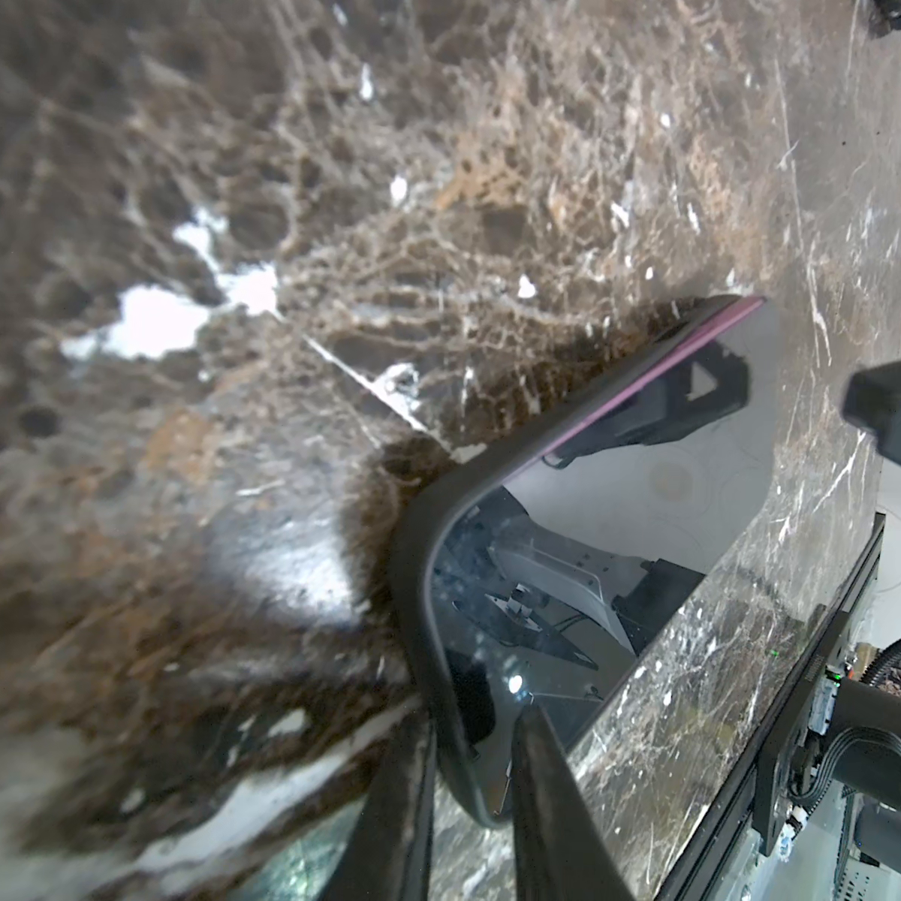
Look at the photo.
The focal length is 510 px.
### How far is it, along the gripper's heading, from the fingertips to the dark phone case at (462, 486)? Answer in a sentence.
The axial distance from the jaws to the dark phone case at (462, 486) is 1.3 centimeters.

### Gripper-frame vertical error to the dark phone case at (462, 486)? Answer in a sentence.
The up/down offset of the dark phone case at (462, 486) from the tool axis, in the gripper's frame, is 4.4 centimeters up.

